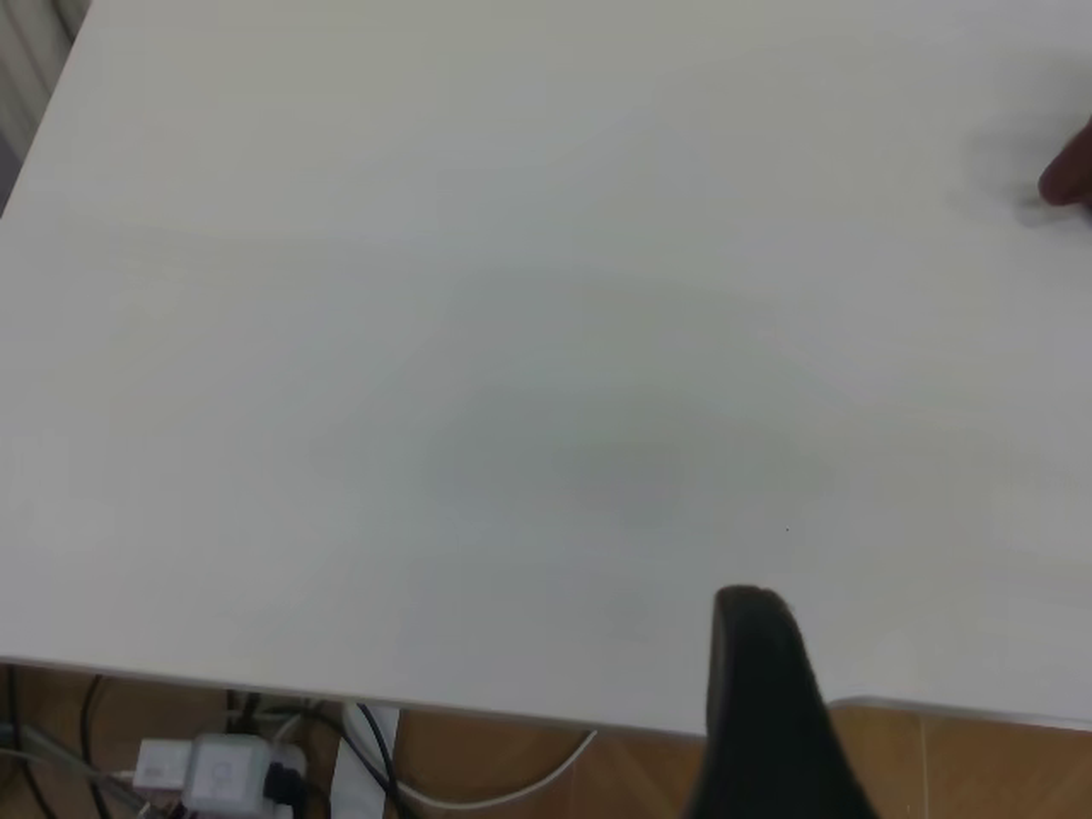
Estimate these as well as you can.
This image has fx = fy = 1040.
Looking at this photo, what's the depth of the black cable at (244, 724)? Approximately 1207 mm.
